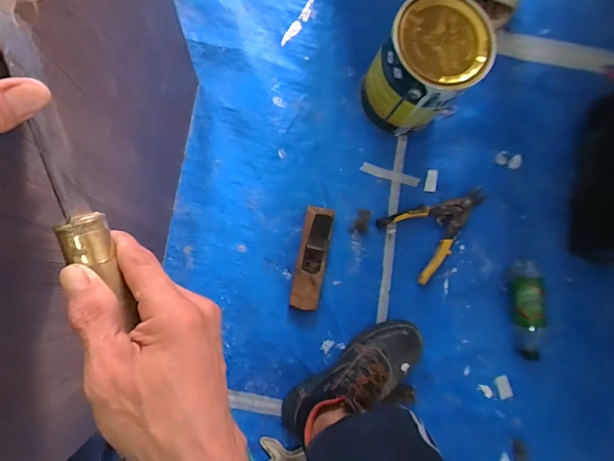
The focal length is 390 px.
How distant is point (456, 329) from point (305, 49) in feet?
2.046

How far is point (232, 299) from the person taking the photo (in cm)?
70.1

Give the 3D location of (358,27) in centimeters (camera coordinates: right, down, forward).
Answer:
(10.5, -41.1, 79.9)

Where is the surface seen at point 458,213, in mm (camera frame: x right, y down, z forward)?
(296, -33, 769)

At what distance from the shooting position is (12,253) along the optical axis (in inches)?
10.69

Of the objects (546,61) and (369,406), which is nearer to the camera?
(369,406)

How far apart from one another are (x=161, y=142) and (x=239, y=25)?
1.096 ft

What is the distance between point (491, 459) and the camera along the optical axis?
0.782m

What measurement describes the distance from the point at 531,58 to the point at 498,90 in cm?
13.4

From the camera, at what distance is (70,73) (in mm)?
312

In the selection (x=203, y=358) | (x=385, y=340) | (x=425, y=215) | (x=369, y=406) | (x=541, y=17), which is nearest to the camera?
(x=203, y=358)

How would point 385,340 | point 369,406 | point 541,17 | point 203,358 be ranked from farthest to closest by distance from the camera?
1. point 541,17
2. point 385,340
3. point 369,406
4. point 203,358

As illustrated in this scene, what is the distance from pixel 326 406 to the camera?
1.998 feet

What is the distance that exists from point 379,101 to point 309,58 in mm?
179

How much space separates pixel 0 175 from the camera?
25.0 centimetres

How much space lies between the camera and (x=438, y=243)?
75.5cm

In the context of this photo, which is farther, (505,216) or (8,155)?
(505,216)

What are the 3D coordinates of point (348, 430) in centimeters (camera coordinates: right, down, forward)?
(5.9, 28.3, 55.8)

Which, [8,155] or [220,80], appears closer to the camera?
[8,155]

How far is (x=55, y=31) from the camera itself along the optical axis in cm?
28.6

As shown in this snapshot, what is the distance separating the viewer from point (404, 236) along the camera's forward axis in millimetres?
763

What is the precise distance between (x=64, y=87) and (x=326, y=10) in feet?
2.102

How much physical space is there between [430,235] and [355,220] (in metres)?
0.150
